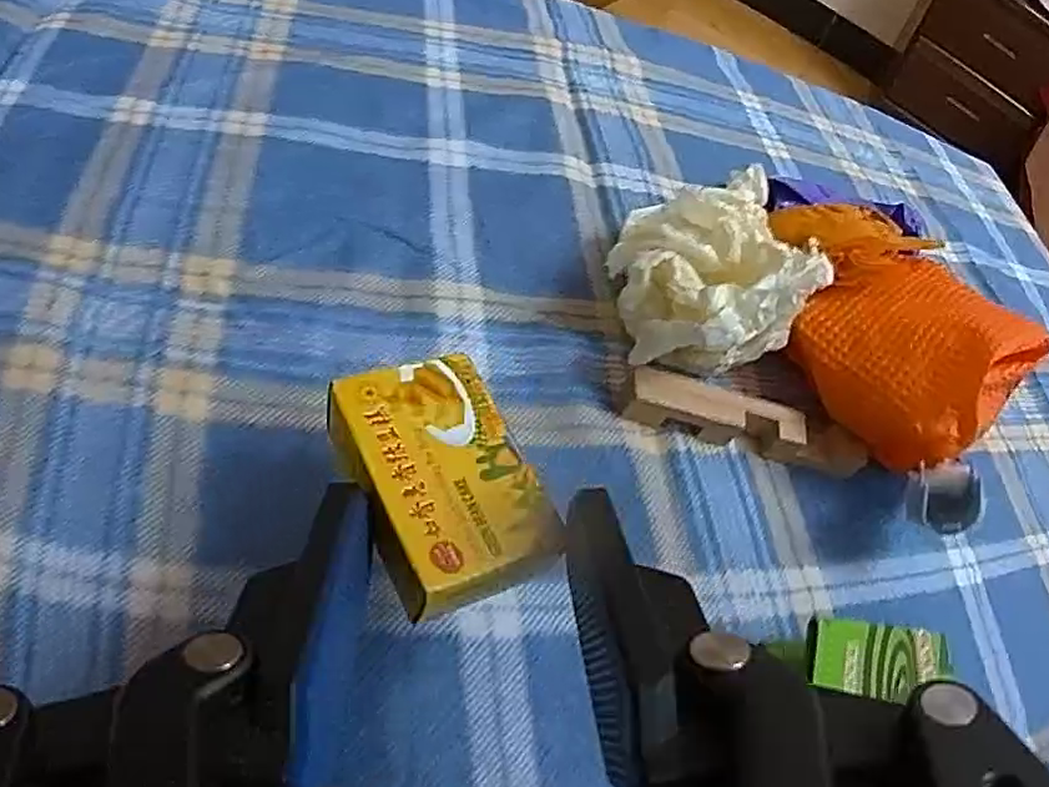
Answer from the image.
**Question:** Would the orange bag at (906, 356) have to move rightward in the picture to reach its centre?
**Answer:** No.

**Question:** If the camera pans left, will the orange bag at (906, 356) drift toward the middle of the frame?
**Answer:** No.

